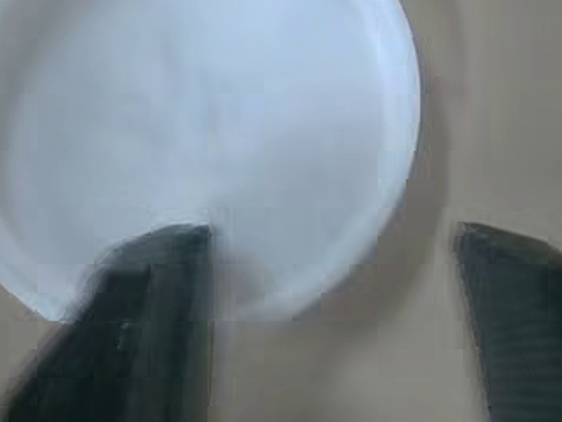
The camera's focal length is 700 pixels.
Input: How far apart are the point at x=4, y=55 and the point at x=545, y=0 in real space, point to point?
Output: About 8.4 cm.
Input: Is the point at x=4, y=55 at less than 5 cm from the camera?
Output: No.
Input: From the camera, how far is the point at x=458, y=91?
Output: About 10.7 cm.
